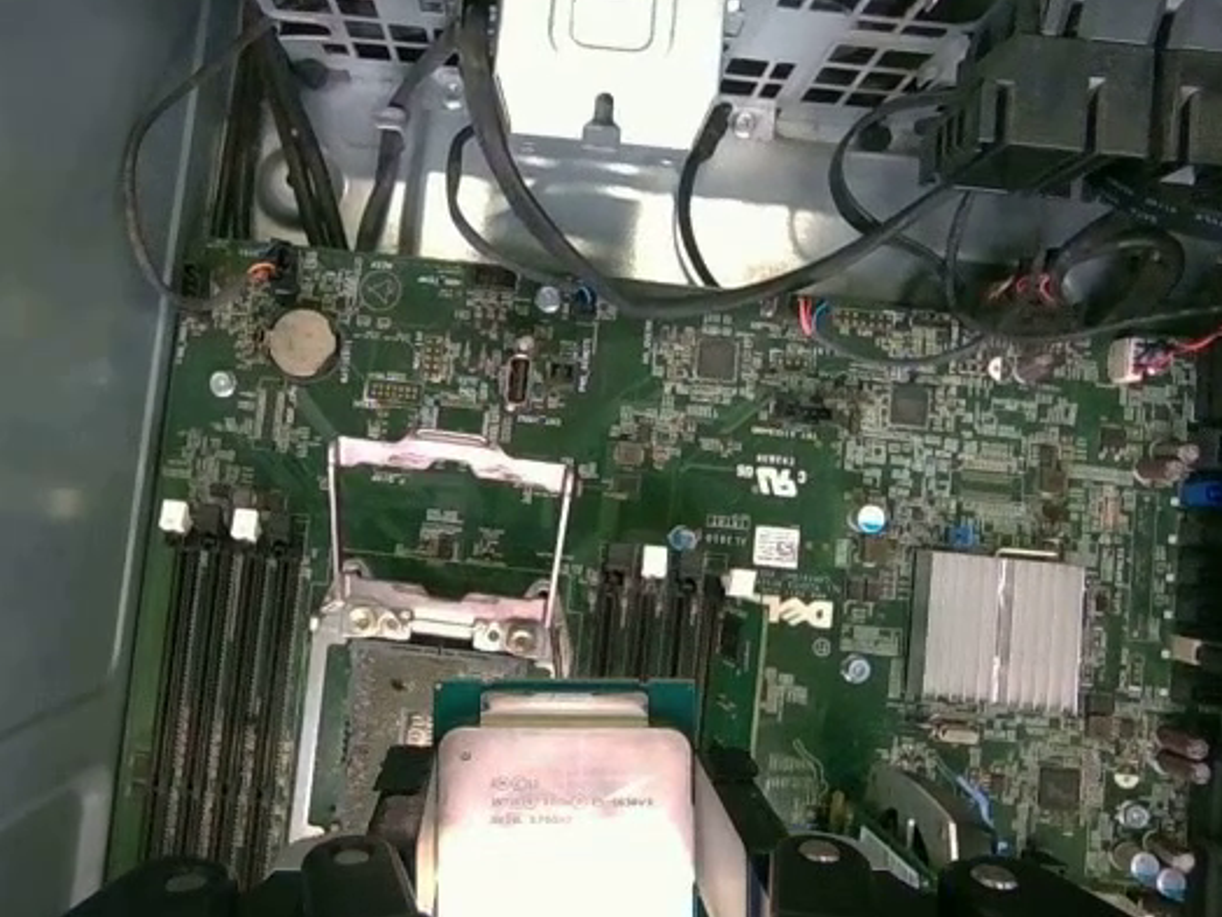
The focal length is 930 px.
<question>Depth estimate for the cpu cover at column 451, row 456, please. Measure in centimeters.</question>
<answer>From where the picture was taken, the cpu cover at column 451, row 456 is about 23.1 centimeters away.</answer>
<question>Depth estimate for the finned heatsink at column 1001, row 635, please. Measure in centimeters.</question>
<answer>From where the picture was taken, the finned heatsink at column 1001, row 635 is about 25.9 centimeters away.</answer>
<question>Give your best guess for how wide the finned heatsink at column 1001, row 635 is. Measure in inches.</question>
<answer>The finned heatsink at column 1001, row 635 is approximately 1.8 inches in width.</answer>
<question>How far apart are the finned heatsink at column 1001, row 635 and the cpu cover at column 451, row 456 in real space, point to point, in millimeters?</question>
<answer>The Euclidean distance from the finned heatsink at column 1001, row 635 to the cpu cover at column 451, row 456 measures 164 millimeters.</answer>
